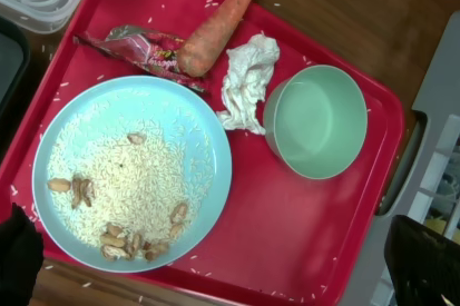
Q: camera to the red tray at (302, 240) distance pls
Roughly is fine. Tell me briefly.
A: Around 43 centimeters.
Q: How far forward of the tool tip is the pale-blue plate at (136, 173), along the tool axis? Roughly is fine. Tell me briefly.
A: 21 centimeters from the fingertips.
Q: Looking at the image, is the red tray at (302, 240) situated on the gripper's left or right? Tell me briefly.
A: For the red tray at (302, 240), it's right.
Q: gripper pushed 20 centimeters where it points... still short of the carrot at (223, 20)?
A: yes
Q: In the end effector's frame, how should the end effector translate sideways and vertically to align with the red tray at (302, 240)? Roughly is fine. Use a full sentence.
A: The gripper should go 11 centimeters to the right and 26 centimeters down.
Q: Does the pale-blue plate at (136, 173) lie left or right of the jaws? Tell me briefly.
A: Pretty sure it's left.
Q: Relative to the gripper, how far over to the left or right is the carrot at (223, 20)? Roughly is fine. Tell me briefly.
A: Looks like 1 centimeter to the right.
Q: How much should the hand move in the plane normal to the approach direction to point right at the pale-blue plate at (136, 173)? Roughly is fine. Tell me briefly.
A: It's 7 centimeters to the left and 14 centimeters down.
